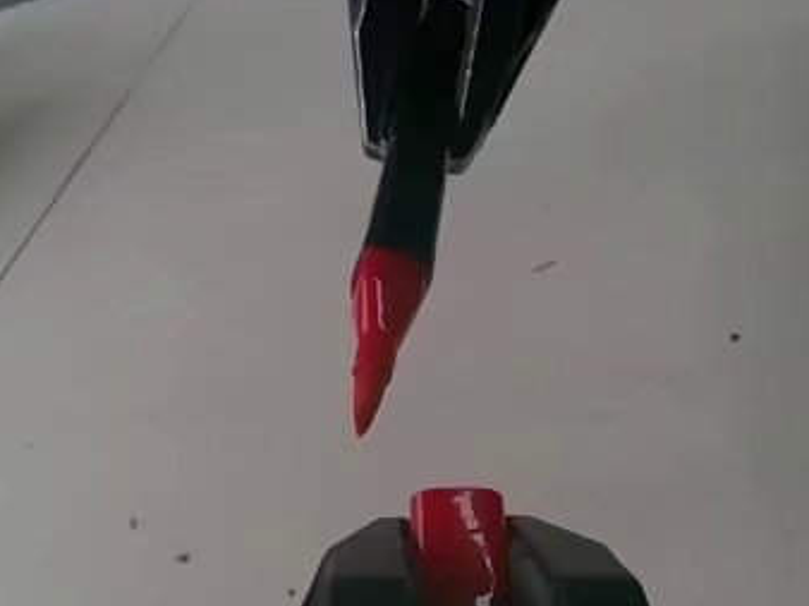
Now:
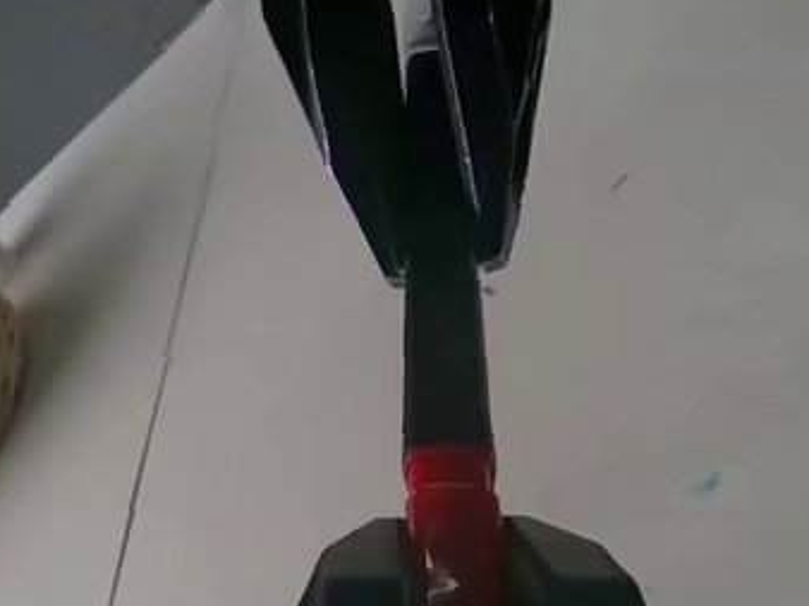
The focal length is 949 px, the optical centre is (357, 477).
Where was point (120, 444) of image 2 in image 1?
out of view
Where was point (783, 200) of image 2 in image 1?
[688, 334]
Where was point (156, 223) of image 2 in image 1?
[44, 130]
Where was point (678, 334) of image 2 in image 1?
[559, 417]
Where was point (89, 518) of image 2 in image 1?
out of view
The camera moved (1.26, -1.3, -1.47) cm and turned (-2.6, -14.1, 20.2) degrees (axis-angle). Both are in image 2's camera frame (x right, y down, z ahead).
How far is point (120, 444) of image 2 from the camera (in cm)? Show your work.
Same point in image 1: out of view, so can't triangulate
Depth: about 36.1 cm
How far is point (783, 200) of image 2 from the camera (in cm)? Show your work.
Same point in image 1: (688, 334)
Lens distortion: small
With the camera's turn undone = (688, 334) rotated by (2.6, 14.1, -20.2) degrees = (889, 106)
Disparity in x = 889 - 783 = 106 px
Pixels from centre = 889 - 357 = 532 px
Depth = (focal length * move right - pixels from centre * move ahead) / disparity = (949 * 1.26 - 532 * (-1.47)) / 106 = (1195.74 - (-782.04)) / 106 = 1977.78 / 106 = 18.7 cm
